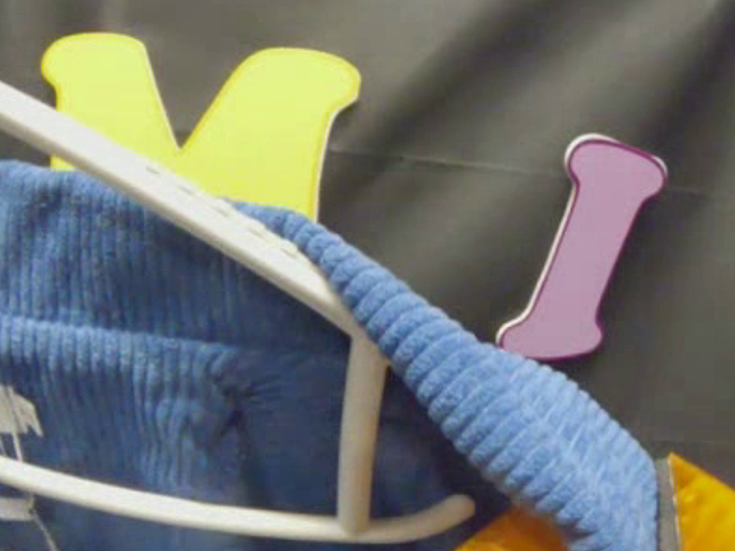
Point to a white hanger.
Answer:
(146, 176)

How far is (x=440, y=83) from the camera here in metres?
0.551

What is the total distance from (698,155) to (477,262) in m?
0.298

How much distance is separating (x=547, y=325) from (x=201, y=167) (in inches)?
15.80

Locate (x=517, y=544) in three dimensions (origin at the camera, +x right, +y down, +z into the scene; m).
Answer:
(0.022, 0.056, 0.097)

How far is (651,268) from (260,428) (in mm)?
562

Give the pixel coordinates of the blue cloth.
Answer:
(532,423)

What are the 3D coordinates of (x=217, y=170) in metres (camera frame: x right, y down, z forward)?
(-0.151, -0.106, 0.559)

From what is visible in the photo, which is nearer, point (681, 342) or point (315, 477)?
point (315, 477)

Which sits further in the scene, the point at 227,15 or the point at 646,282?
the point at 646,282

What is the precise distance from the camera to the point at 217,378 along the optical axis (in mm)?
180

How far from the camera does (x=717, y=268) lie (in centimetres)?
59.8

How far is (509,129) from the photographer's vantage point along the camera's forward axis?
0.563 meters

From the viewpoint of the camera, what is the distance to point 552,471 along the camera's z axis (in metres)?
0.097

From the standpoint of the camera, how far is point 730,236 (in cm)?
59.1

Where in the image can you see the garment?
(64,367)

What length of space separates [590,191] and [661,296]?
0.170 m

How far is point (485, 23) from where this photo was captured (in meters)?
0.537

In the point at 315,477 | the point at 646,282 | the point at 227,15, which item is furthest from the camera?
the point at 646,282

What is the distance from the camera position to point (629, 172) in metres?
0.572
